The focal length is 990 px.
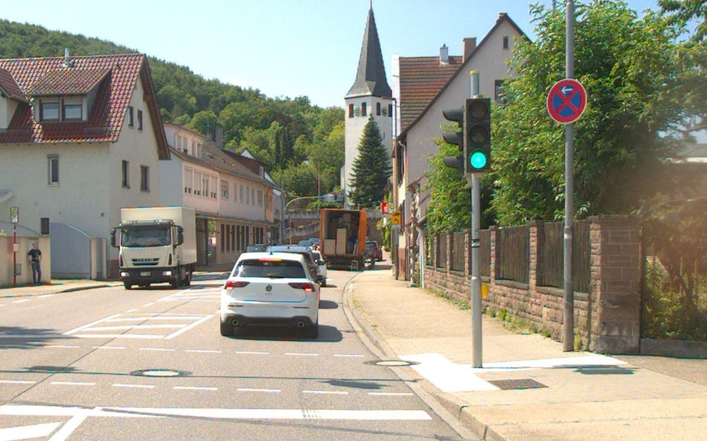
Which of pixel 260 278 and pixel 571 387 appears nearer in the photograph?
pixel 571 387

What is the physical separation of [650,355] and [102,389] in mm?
7032

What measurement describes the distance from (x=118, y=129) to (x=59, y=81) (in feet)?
17.1

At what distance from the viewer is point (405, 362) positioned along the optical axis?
44.9 feet

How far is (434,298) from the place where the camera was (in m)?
27.9

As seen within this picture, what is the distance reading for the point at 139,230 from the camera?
39191mm

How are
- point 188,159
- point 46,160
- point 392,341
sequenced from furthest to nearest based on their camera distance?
point 188,159 → point 46,160 → point 392,341

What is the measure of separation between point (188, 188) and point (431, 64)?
19.2 meters

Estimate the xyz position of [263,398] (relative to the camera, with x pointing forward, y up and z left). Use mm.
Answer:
(10025, -1728, 922)

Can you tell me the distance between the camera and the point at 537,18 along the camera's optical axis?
16138 millimetres

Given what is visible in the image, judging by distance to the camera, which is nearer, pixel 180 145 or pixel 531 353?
pixel 531 353

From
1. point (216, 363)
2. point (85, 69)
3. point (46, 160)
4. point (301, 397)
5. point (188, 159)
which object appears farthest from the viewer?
point (188, 159)

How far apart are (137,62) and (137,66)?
282 mm

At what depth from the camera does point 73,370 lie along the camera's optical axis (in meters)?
11.9

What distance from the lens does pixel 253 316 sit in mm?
16805

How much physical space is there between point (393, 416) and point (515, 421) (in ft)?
4.46

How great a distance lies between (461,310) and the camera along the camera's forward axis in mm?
22545

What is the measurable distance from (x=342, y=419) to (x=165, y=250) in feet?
97.7

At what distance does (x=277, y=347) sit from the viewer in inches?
602

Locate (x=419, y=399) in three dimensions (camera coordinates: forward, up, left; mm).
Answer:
(10233, -1755, -672)

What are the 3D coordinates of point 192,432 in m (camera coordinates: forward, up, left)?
(8.15, -1.68, 1.34)

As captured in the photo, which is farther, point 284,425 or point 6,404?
point 6,404

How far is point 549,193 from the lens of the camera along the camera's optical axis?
66.5ft
